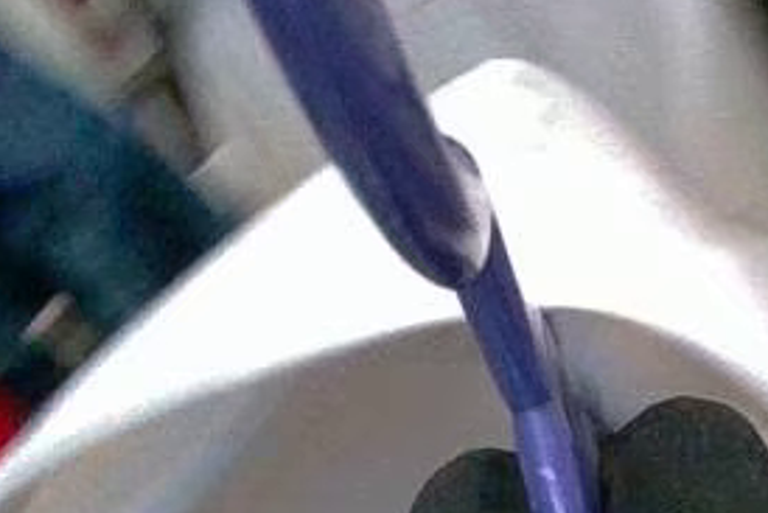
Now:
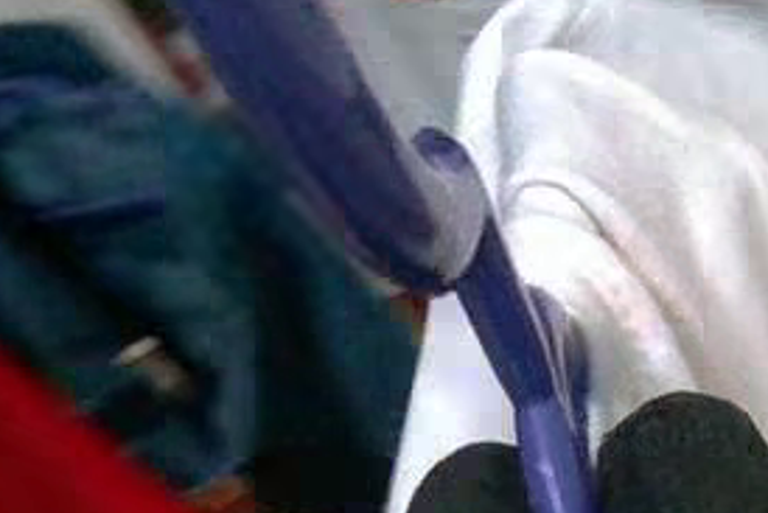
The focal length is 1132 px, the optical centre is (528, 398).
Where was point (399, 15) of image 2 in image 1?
out of view
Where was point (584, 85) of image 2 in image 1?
hidden
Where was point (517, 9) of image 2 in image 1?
out of view
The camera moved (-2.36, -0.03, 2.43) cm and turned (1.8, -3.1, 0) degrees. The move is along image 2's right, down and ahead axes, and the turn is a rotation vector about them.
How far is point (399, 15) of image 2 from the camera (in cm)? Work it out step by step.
Same point in image 1: out of view, so can't triangulate
Depth ≈ 62.6 cm
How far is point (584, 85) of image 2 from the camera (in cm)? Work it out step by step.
Same point in image 1: hidden, so can't triangulate
Depth ≈ 15.6 cm
